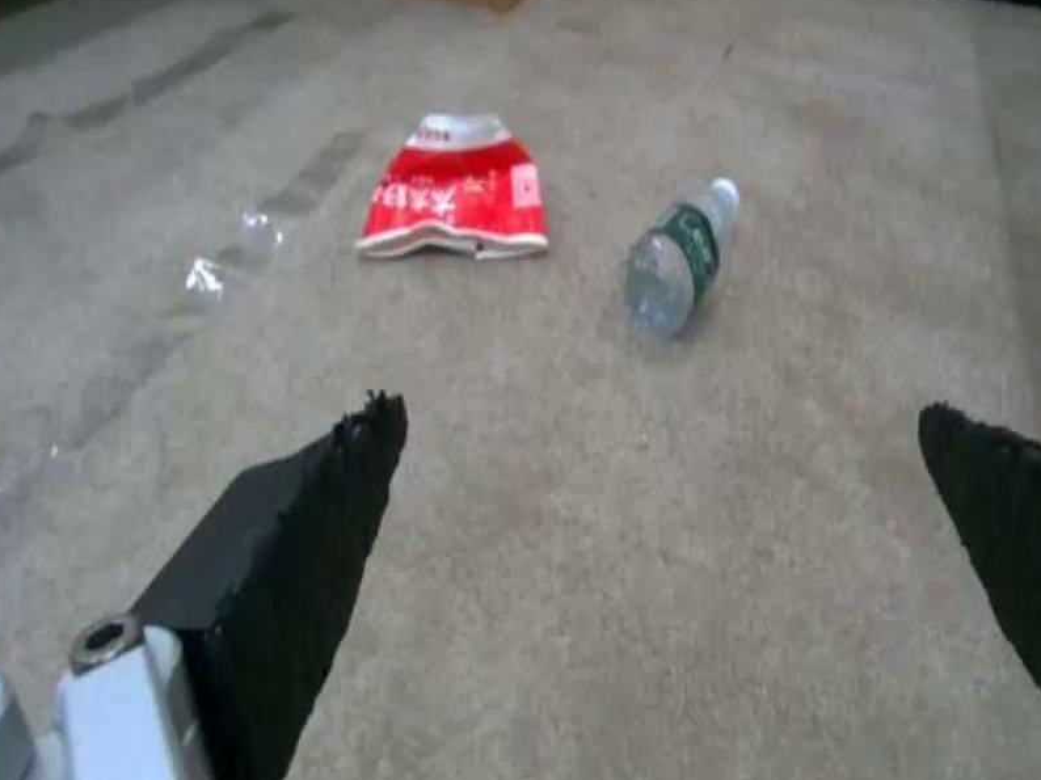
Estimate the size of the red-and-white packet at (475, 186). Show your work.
Real span ≈ 14.6 cm
Endpoints: (377, 185), (540, 187)
Apparent span = √((540 - 377)² + (187 - 185)²) = 163 px
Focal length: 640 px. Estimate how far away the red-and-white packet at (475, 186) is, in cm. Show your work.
Distance from the camera = focal length · real span / apparent span = 640 · 14.6 / 163 = 57.3 cm
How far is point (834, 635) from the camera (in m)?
0.35
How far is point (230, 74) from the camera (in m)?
0.79
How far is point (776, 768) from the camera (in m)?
0.31
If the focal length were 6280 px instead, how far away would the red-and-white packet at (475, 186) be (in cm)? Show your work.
Distance from the camera = focal length · real span / apparent span = 6280 · 14.6 / 163 = 562.5 cm
